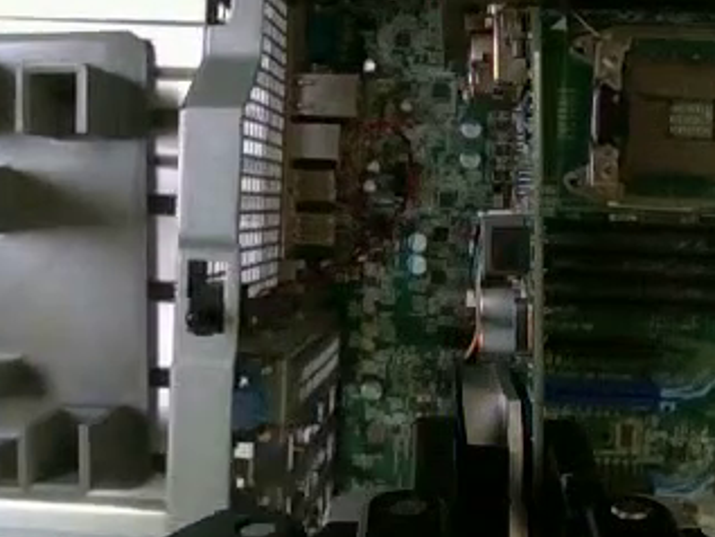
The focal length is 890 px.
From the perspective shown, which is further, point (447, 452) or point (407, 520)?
point (447, 452)

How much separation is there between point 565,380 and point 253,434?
152 mm

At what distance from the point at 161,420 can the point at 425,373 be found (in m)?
0.127

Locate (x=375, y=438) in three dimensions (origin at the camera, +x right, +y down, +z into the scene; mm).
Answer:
(8, 72, 383)

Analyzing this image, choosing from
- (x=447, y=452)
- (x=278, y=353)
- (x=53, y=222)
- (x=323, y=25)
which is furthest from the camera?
(x=53, y=222)

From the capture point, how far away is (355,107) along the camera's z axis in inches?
13.67

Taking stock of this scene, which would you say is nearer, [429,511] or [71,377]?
[429,511]

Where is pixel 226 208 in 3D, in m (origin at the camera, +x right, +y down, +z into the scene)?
(-0.034, -0.016, 0.233)

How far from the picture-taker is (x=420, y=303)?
1.243ft

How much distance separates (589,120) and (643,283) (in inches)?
2.80

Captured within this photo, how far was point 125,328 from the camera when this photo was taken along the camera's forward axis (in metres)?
0.412

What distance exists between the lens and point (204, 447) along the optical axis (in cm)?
23.7

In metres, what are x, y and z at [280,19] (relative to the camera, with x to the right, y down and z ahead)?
(-0.029, -0.094, 0.333)

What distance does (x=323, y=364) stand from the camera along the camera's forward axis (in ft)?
1.104

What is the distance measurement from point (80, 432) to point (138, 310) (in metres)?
0.059

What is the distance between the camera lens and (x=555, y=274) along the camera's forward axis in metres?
0.367

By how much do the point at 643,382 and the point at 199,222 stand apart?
0.216 meters

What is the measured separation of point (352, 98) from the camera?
1.139 feet

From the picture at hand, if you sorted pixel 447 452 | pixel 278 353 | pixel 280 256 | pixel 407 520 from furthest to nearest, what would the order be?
1. pixel 280 256
2. pixel 278 353
3. pixel 447 452
4. pixel 407 520

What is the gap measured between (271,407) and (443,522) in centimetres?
16.9

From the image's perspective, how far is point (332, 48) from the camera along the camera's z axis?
1.233ft

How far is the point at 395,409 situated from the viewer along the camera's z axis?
1.260ft
